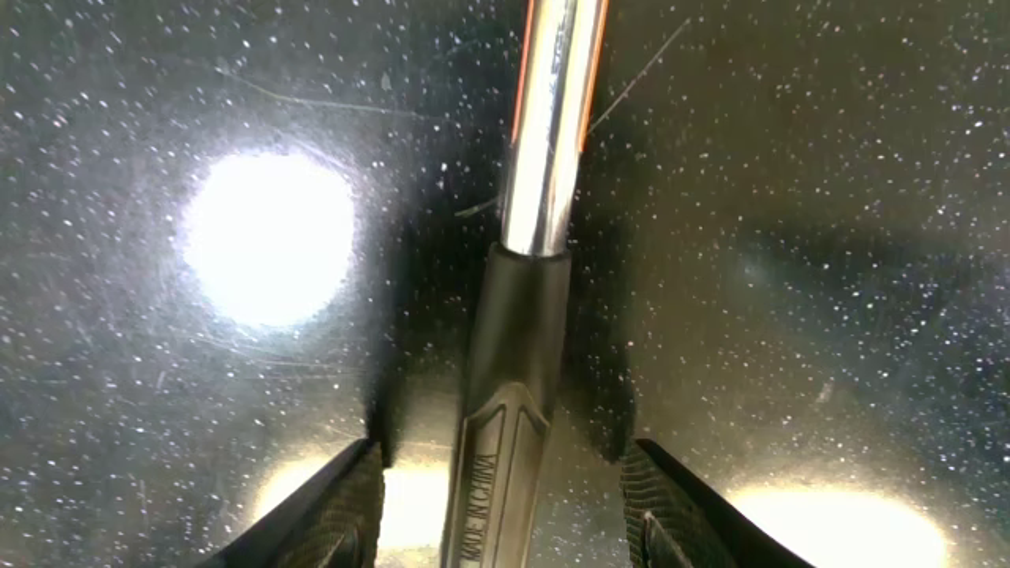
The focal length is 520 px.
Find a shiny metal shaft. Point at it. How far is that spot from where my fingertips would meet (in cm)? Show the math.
Where the fingertips would meet: pixel (503, 447), depth: about 9.9 cm
Shiny metal shaft: pixel (562, 40), depth: about 7.0 cm
Forward = object depth - fingertip depth = 7.0 - 9.9 = -2.9 cm
Right of the fingertips: about 0.8 cm
Down from the fingertips: about -6.5 cm
Distance = sqrt(forward^2 + right^2 + down^2) = sqrt((-2.9)^2 + 0.8^2 + (-6.5)^2) = 7.2 cm
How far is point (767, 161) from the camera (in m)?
0.082
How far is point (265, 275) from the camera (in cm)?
8.5
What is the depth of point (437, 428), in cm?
9.6
